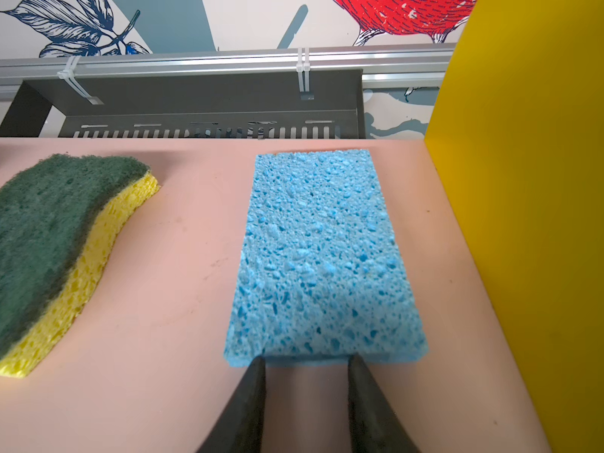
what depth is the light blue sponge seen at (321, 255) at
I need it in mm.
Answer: 117mm.
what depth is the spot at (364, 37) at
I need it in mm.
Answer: 308mm.
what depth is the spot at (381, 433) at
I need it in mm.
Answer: 61mm.
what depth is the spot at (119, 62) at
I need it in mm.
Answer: 301mm.
